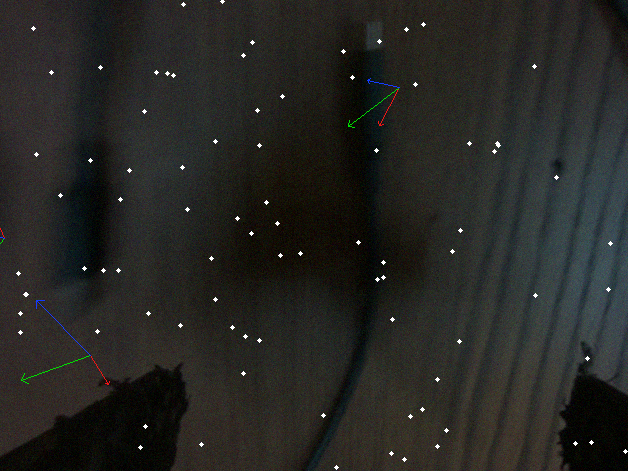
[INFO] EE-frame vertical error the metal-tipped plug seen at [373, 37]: 7 cm up
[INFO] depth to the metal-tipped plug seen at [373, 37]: 11 cm
